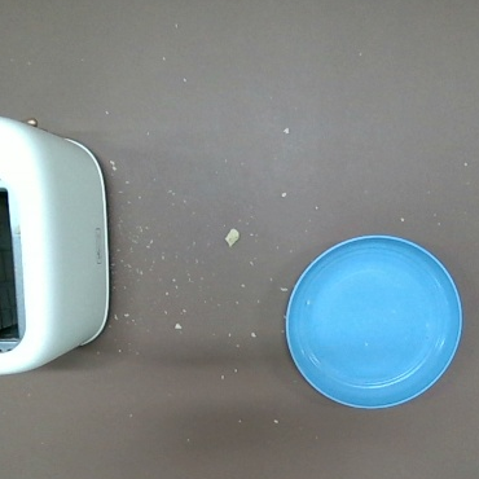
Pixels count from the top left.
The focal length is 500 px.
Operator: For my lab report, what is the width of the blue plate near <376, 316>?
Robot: About 20 cm
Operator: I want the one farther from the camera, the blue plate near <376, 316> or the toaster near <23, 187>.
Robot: The blue plate
